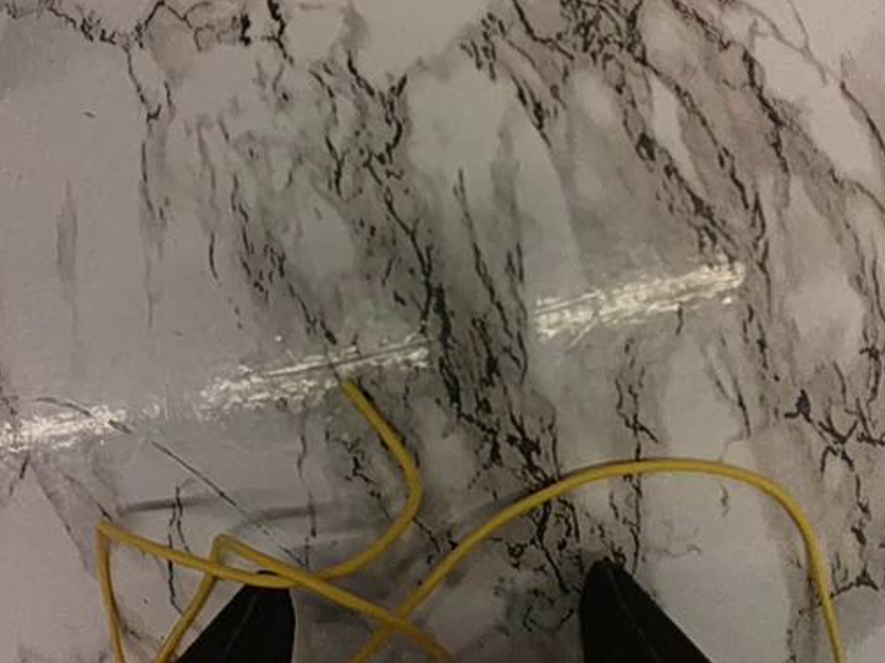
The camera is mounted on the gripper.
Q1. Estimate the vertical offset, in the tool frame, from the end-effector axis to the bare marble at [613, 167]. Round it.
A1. You'd move 6 centimeters up.

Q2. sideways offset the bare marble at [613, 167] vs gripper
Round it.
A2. Probably 3 centimeters to the right.

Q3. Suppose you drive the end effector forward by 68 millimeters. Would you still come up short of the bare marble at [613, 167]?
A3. no

